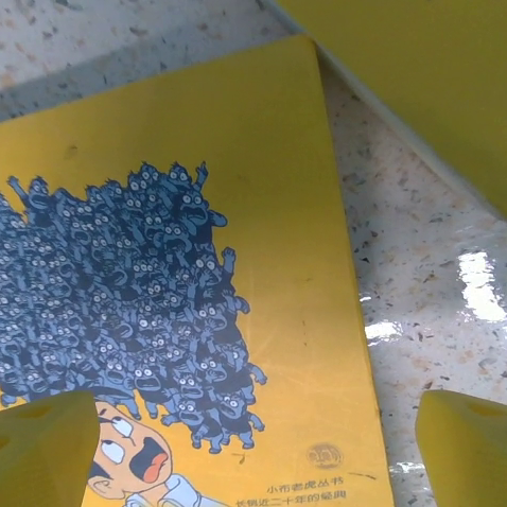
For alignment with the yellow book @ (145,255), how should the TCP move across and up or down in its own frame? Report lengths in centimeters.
2.8 to the left and 2.6 up
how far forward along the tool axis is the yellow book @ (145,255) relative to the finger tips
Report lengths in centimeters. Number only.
2.5
